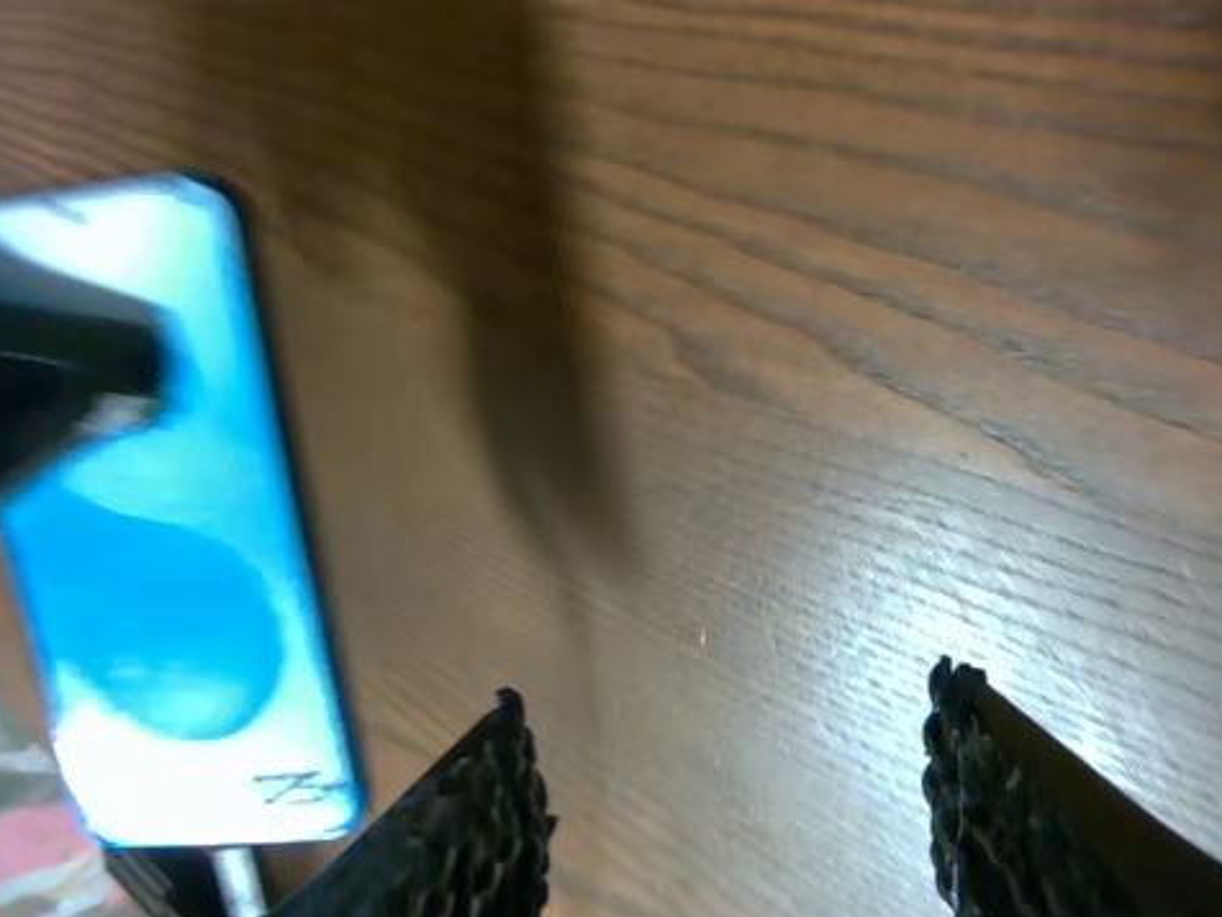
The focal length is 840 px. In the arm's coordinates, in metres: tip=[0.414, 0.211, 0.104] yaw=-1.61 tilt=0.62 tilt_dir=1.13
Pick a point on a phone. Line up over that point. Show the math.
Phone: at (157, 530)
Spot straight below the gripper: (982, 533)
Offset right in the picture ≈ -0.160 m
Offset up in the picture ≈ -0.003 m
Picture right, in the arm's axes = (cos(yaw), sin(yaw)) = (cos(-1.61), sin(-1.61)) = (-0.039, -0.999)
Picture up, in the arm's axes = (-sin(yaw), cos(yaw)) = (0.999, -0.039)
Move = offset right · picture right + offset up · picture up = -0.160 · (-0.039, -0.999) + (-0.003) · (0.999, -0.039) = (0.003, 0.160) m
Target = tip + move = (0.414, 0.211) + (0.003, 0.160) = (0.417, 0.371) m
Length of the move = √(0.003² + 0.160²) = 0.160 m
Lined up to begin with (within 0.02 m)? 0.160 ≥ 0.02, so no
